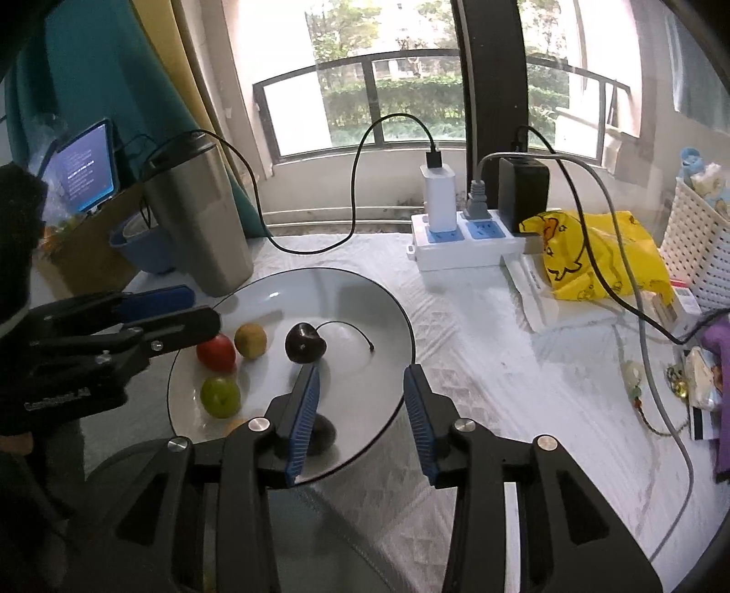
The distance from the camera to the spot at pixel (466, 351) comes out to 0.181m.
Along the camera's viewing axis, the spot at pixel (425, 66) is 1.191m out.
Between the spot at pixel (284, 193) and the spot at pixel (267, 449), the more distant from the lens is the spot at pixel (284, 193).
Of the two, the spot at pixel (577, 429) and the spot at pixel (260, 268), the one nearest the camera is the spot at pixel (577, 429).
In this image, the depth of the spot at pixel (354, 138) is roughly 1.610m.
